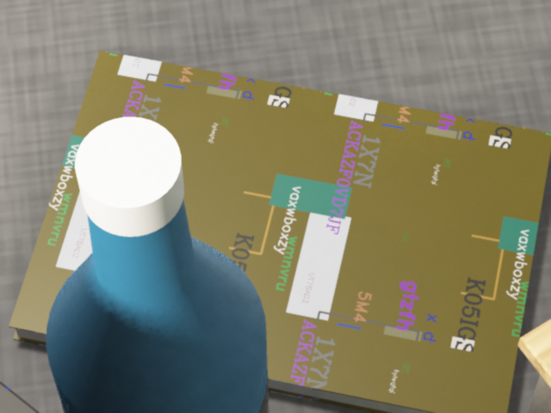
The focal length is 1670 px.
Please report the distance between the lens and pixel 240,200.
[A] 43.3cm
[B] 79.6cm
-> B
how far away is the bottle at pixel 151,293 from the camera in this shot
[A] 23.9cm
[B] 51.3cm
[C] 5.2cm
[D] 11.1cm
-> B
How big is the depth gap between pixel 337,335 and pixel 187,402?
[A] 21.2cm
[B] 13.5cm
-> A
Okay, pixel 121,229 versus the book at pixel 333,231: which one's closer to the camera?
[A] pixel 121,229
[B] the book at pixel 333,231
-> A
